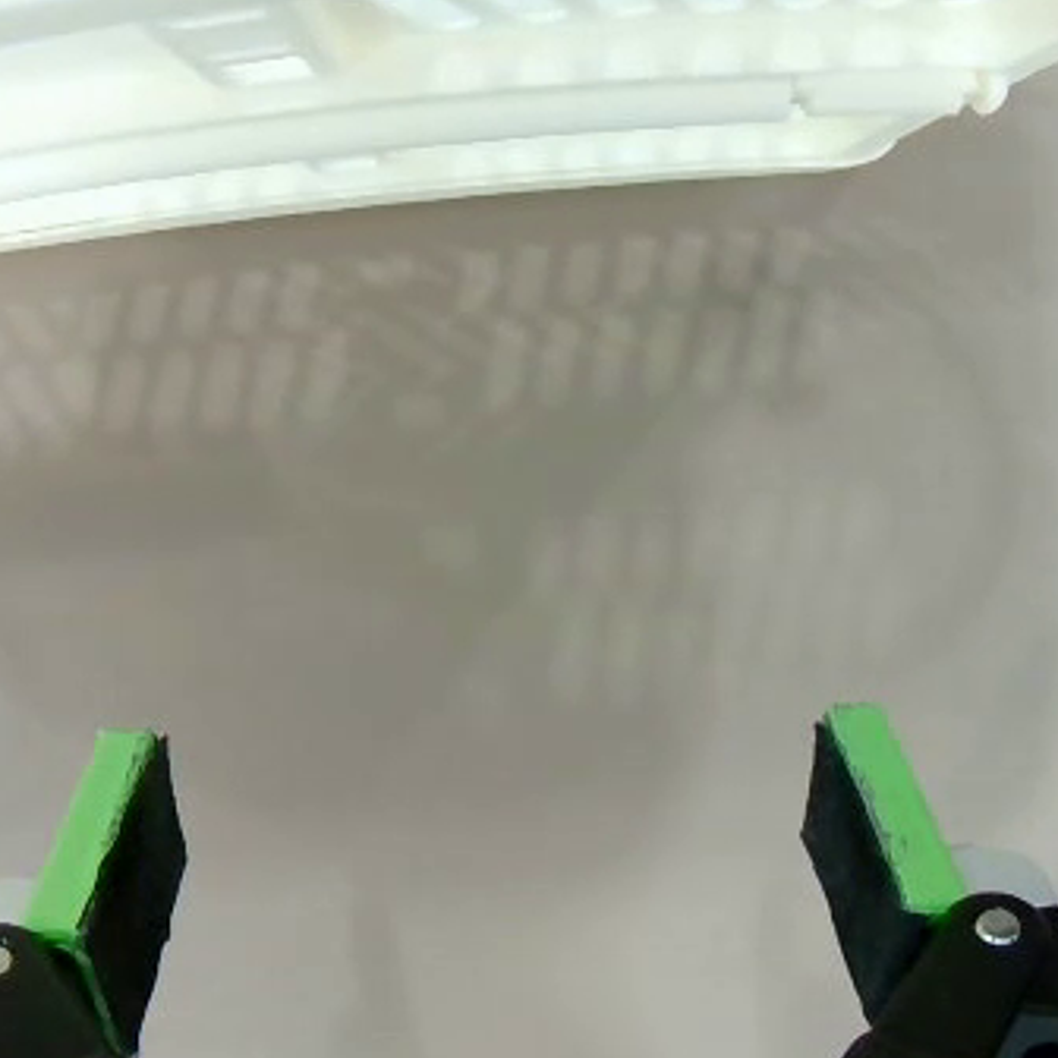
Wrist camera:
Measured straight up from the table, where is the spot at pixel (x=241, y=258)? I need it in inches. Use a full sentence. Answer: Measured up from the table, the spot at pixel (x=241, y=258) is at 0.0 in.
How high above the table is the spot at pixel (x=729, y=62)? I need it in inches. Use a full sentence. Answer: Relative to the table, the height of the spot at pixel (x=729, y=62) is 3.9 in.
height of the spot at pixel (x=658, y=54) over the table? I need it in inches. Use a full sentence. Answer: The spot at pixel (x=658, y=54) is 4.0 in above the table.
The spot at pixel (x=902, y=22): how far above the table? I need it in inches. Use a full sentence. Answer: Relative to the table, the height of the spot at pixel (x=902, y=22) is 4.1 in.
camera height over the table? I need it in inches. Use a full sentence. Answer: The lens's height over the table is 9.6 in.
